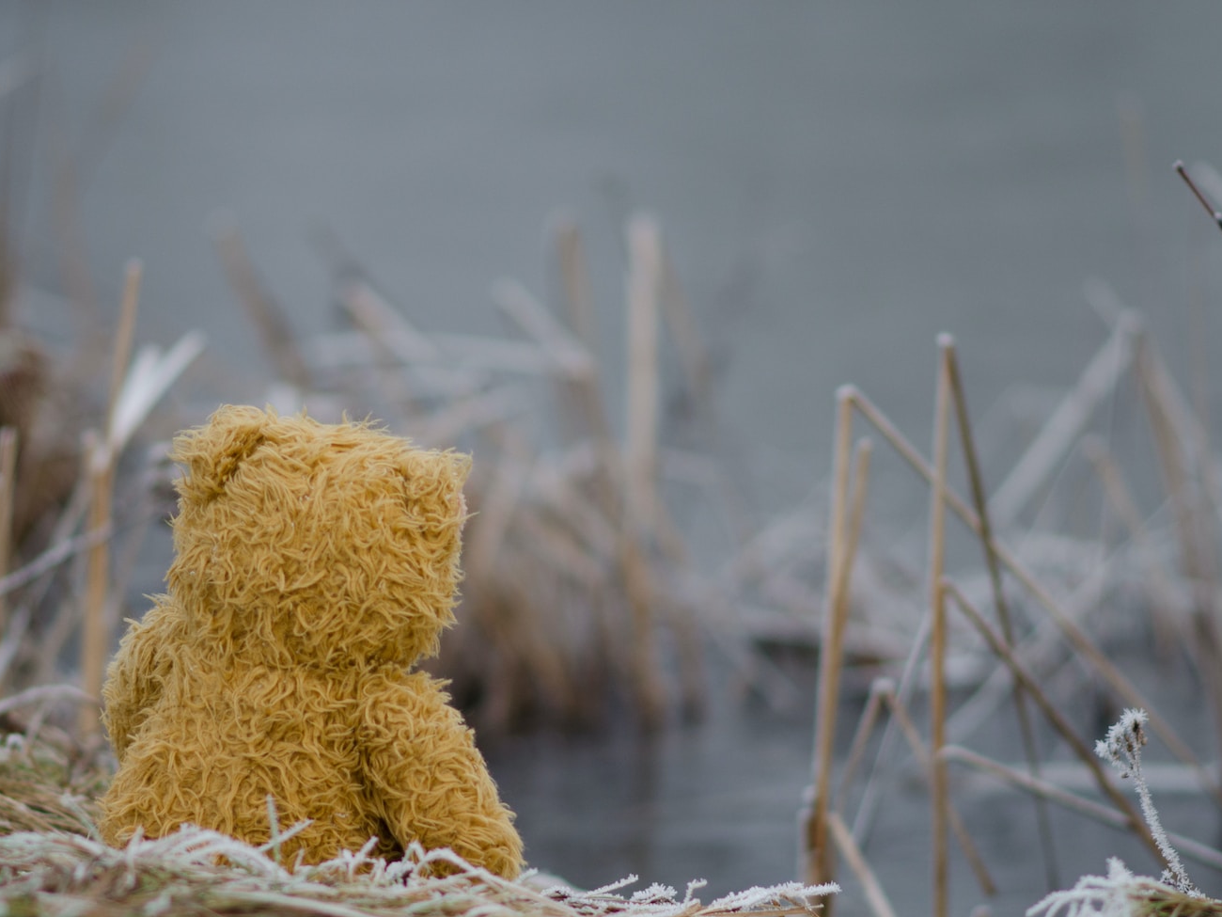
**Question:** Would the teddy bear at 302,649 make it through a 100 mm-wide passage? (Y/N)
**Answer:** N

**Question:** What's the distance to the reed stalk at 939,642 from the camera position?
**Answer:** 1061 mm

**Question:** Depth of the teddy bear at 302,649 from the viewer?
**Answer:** 812 mm

